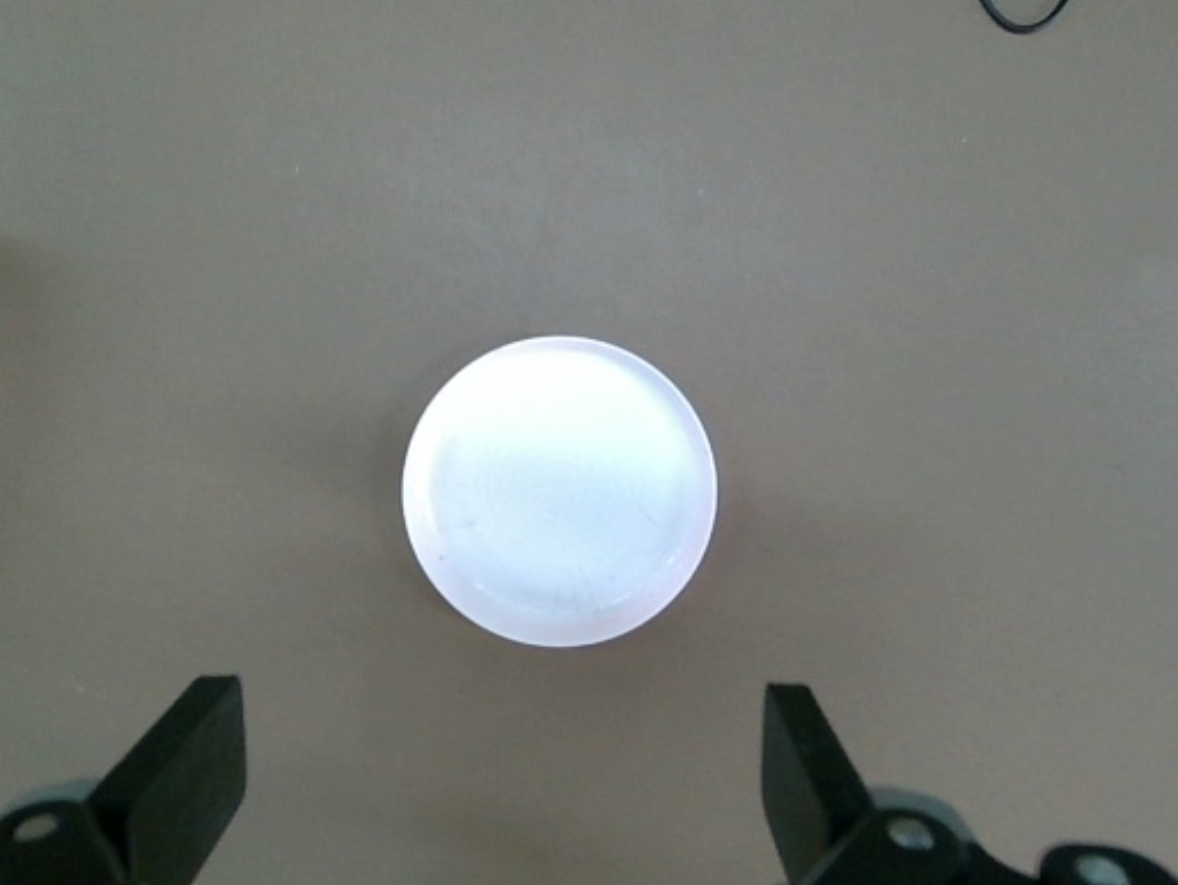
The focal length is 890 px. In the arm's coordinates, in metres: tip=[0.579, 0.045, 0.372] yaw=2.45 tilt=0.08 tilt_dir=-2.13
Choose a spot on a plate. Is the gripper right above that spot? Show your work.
Plate: pixel (560, 471)
Going straight down, the gripper lands at: (552, 456)
Error right in the image ≈ 0.004 m
Error up in the image ≈ -0.010 m
Image right, in the arm's axes = (cos(yaw), sin(yaw)) = (cos(2.45), sin(2.45)) = (-0.770, 0.638)
Image up, in the arm's axes = (-sin(yaw), cos(yaw)) = (-0.638, -0.770)
Move = error right × image right + error up × image up = 0.004 × (-0.770, 0.638) + (-0.010) × (-0.638, -0.770) = (0.003, 0.010) m
Goal = tip + move = (0.579, 0.045) + (0.003, 0.010) = (0.582, 0.055) m
Length of the move = √(0.003² + 0.010²) = 0.010 m
Lined up (within 0.02 m)? 0.010 < 0.02, so yes
